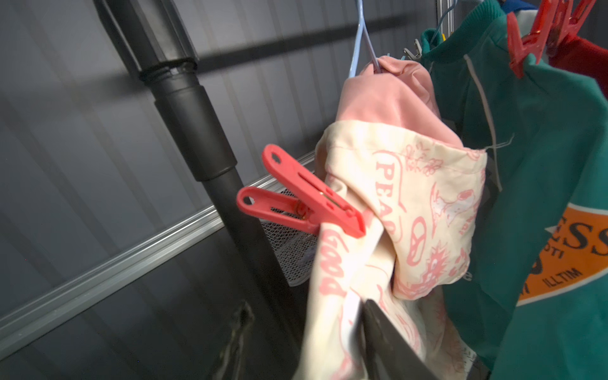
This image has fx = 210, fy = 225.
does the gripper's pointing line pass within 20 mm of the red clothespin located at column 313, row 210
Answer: no
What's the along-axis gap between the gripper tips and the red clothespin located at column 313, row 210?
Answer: around 17 mm
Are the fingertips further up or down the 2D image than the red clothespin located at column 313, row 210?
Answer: down
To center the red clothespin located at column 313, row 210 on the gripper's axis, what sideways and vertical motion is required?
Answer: 4 mm to the right / 38 mm up
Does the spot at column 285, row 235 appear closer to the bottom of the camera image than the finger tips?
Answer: no
